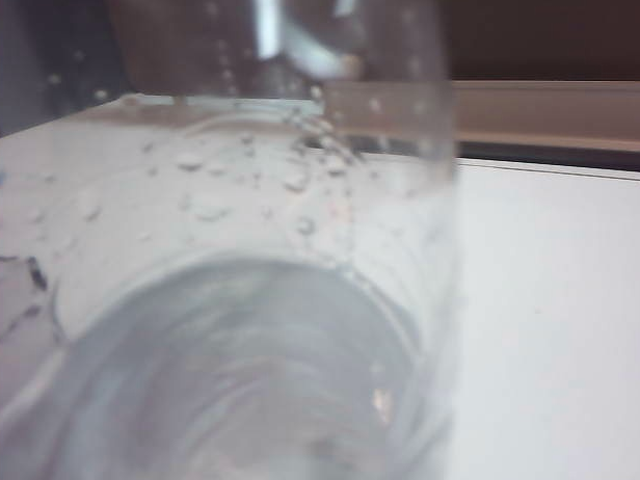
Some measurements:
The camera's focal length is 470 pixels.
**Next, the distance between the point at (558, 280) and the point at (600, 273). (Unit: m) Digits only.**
0.026

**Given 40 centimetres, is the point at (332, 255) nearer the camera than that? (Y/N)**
Y

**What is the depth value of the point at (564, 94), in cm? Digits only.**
49.2

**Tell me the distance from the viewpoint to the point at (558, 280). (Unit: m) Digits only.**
0.288

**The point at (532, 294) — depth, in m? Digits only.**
0.279

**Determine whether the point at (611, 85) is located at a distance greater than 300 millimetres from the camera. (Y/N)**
Y

